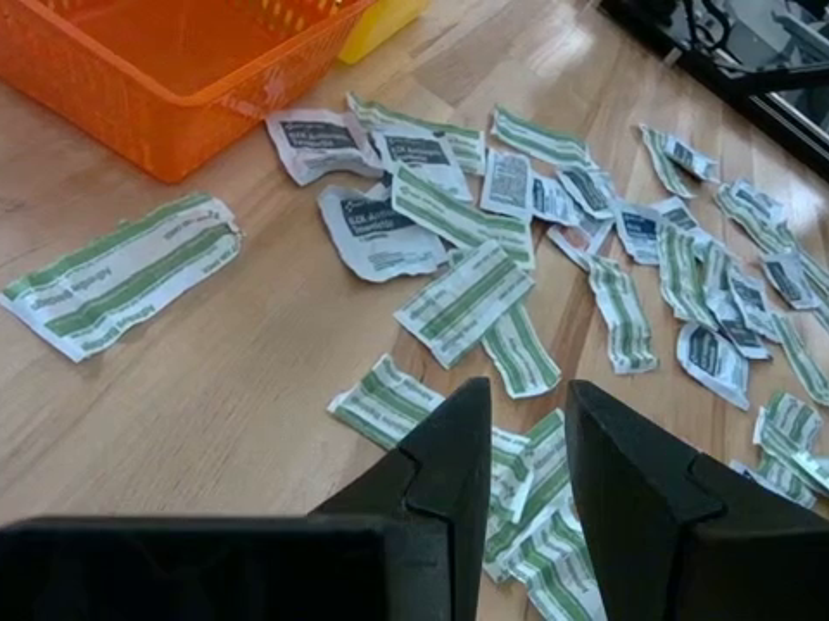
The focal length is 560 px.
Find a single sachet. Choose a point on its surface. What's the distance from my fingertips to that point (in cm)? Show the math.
Where the fingertips would meet: at (528, 412), depth ≈ 11.0 cm
Single sachet: at (120, 276), depth ≈ 20.3 cm
Forward = object depth - fingertip depth = 20.3 - 11.0 = 9.3 cm
Right of the fingertips ≈ -14.1 cm
Down from the fingertips ≈ -3.3 cm
Straight-line distance = √(forward² + right² + down²) = √(9.3² + (-14.1)² + (-3.3)²) = 17.2 cm
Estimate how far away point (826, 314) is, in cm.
47.3
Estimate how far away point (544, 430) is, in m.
0.253
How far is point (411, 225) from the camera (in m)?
0.288
